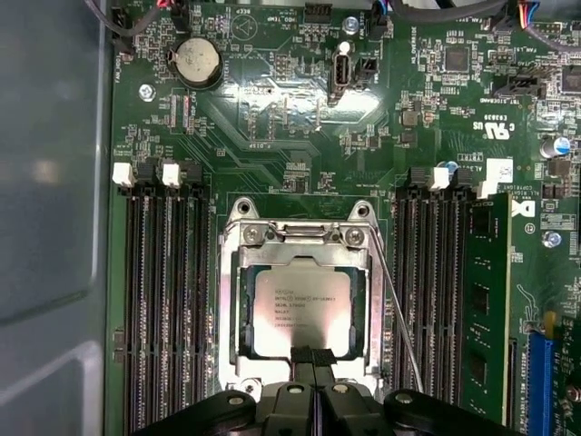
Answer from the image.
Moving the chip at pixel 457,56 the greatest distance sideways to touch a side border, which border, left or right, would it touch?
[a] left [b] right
[a] left
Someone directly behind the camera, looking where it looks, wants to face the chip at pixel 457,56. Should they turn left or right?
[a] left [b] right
[b] right
